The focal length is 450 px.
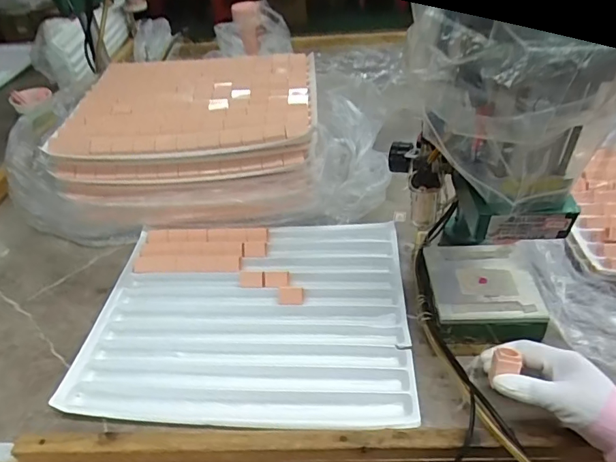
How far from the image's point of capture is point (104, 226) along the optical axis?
2.298ft

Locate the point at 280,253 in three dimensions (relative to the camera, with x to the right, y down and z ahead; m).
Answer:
(-0.041, 0.033, 0.660)

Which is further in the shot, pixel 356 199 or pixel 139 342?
pixel 356 199

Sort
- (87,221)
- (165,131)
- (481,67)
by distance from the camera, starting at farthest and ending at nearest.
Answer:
1. (87,221)
2. (165,131)
3. (481,67)

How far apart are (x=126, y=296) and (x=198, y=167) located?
0.665 ft

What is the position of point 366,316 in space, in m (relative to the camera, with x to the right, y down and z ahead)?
(0.074, 0.108, 0.565)

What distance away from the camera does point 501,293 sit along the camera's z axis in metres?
0.527

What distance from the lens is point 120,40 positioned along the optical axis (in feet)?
4.128

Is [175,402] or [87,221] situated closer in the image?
[175,402]

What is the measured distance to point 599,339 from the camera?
0.517 metres

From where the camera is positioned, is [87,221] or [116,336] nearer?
[116,336]

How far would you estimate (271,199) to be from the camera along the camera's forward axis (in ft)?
2.173

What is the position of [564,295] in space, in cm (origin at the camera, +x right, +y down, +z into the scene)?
(32.2, 8.1, 56.3)

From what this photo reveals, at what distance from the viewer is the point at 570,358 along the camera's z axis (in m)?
0.426

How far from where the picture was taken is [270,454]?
43.9 centimetres

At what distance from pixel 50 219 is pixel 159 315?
0.276 meters

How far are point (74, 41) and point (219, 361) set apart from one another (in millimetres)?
809

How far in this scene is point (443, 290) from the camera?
53.9cm

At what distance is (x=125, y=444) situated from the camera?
0.440 m

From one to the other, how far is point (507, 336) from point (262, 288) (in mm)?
309

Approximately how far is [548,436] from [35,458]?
1.646 ft

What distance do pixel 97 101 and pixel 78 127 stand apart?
0.074 m

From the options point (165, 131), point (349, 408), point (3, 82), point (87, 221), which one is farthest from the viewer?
point (3, 82)
